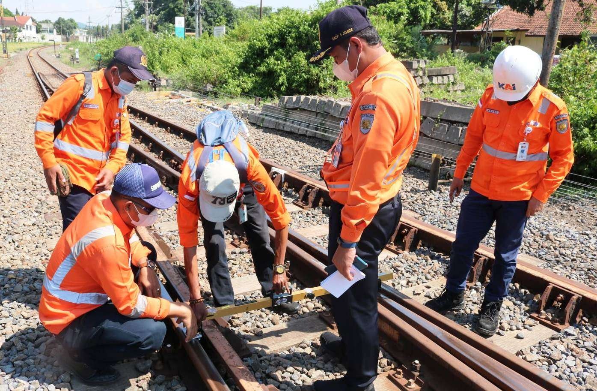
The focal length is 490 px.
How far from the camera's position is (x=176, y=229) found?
572 cm

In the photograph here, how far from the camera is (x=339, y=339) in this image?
11.3 feet

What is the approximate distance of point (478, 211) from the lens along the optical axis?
3906 mm

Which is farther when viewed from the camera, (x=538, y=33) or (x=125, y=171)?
(x=538, y=33)

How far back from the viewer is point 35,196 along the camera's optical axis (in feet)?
22.6

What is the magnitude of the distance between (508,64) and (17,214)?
5.81 meters

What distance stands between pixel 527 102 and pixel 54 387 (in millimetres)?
3746

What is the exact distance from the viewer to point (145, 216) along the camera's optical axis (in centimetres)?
295

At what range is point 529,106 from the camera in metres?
3.58

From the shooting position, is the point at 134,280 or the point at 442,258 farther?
the point at 442,258

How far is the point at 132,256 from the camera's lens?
137 inches

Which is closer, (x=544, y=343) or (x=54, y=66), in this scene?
(x=544, y=343)

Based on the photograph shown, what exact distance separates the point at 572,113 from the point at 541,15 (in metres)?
37.6

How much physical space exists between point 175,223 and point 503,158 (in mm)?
3784

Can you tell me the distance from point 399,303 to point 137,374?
2.04 metres

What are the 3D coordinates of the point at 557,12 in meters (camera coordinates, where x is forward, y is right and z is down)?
(9.67, 5.12, -3.61)

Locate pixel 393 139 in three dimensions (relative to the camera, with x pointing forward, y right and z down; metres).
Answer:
(2.41, 0.47, -0.27)

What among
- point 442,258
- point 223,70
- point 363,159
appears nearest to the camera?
point 363,159

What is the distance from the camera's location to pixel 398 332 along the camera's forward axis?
3434 millimetres

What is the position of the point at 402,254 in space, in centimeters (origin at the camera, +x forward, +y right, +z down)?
(509, 108, 61)

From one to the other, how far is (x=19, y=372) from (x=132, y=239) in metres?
1.10

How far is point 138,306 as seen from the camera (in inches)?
113

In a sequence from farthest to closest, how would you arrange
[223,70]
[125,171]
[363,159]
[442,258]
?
[223,70], [442,258], [125,171], [363,159]
